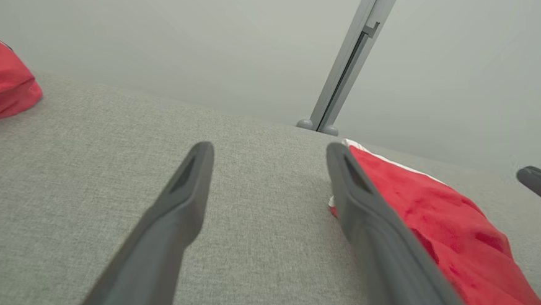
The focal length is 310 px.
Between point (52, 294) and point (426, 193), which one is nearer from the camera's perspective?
point (52, 294)

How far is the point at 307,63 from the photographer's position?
0.654 meters

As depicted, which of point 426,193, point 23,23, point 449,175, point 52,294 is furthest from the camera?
point 23,23

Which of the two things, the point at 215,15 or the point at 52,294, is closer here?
the point at 52,294

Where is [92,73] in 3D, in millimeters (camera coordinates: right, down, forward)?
(-381, -169, 647)

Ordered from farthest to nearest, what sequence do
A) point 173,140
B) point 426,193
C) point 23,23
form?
point 23,23 > point 173,140 > point 426,193

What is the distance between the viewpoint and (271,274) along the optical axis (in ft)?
0.709

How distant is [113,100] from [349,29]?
479 millimetres

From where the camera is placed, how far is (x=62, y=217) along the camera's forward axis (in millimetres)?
206

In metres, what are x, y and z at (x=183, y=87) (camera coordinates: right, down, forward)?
(-0.192, -0.145, 0.673)

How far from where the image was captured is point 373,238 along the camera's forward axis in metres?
0.072

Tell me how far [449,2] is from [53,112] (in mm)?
706

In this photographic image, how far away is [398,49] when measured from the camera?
64.3 centimetres

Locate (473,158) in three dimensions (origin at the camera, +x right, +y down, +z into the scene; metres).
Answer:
(0.571, 0.018, 0.827)

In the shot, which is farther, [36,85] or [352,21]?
[352,21]

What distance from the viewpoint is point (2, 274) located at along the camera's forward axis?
170 millimetres

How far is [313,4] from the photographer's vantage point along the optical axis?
0.584 meters

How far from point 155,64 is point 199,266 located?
1.791 feet

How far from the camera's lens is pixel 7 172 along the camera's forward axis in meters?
0.222

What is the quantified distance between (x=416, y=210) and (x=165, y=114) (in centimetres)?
28.1

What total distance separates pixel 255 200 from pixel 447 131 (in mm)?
698

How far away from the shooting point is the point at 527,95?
2.356 feet

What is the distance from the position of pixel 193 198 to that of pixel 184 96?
64.3 centimetres
